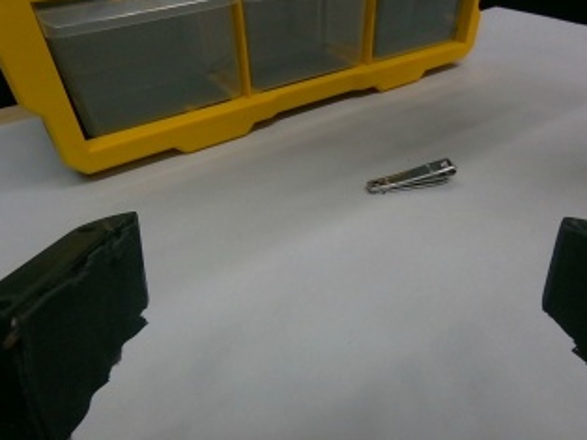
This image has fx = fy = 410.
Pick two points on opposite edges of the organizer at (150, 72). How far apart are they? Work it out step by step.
Physical size ≈ 31.7 cm
Opposite edges: (8, 82), (412, 82)
Size in the image = 412 − 8 = 404 px
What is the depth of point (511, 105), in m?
0.35
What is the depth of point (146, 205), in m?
0.25
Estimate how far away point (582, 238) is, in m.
0.08
